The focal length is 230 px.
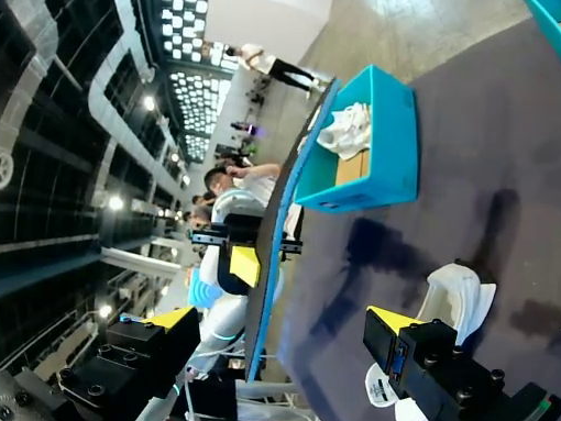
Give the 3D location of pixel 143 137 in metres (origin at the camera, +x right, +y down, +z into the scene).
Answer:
(-4.313, -2.365, 6.163)

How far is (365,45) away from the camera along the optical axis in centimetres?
228.7

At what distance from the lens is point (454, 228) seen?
0.32 m

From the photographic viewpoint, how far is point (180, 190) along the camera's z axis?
288.73 inches

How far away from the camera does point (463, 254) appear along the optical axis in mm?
288

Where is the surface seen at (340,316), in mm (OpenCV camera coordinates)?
(165, 288, 574)

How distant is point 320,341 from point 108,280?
711.3 cm

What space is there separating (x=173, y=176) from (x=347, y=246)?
7723mm

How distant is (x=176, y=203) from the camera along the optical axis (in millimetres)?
7281

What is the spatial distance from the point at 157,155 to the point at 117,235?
3.00m

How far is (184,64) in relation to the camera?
19.034 feet

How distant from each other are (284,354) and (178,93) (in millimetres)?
7971

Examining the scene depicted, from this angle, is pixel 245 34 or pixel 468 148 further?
pixel 245 34

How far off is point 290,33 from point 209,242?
6.16m

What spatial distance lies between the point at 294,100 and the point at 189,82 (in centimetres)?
400.9

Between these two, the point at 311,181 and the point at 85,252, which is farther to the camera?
the point at 85,252

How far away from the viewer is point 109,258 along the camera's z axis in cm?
516.4

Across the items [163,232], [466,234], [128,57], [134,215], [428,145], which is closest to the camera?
[466,234]

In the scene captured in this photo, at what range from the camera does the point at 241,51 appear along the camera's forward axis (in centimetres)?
327.6

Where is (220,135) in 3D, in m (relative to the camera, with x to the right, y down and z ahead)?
(-1.949, -2.461, 7.131)

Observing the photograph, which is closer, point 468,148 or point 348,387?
point 468,148

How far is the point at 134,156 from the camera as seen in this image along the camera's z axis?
19.244ft

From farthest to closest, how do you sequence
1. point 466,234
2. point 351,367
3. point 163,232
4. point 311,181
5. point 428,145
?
point 163,232, point 311,181, point 351,367, point 428,145, point 466,234
